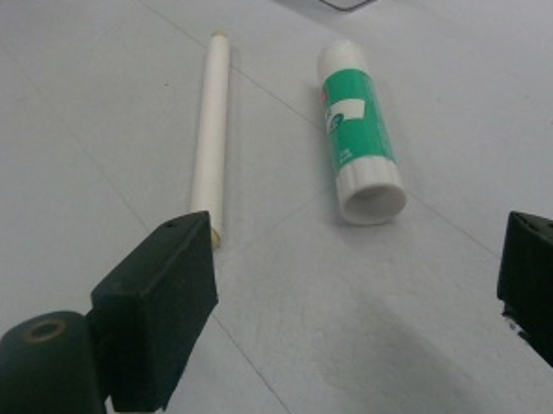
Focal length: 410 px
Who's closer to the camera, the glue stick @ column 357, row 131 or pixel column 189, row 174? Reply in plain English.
Comparing how far the glue stick @ column 357, row 131 and pixel column 189, row 174 are from the camera, the nearer is the glue stick @ column 357, row 131.
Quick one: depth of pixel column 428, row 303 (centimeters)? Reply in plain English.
From where the picture was taken, pixel column 428, row 303 is about 13.7 cm away.
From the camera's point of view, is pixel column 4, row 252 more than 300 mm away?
No.
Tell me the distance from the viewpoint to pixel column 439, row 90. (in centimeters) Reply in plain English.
The distance between the lens and pixel column 439, row 90 is 20.9 cm.
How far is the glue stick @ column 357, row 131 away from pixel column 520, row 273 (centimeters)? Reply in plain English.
The 3D distance between the glue stick @ column 357, row 131 and pixel column 520, row 273 comes to 9.0 cm.
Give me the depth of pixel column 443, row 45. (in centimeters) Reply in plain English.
Looking through the camera, pixel column 443, row 45 is about 23.5 cm away.
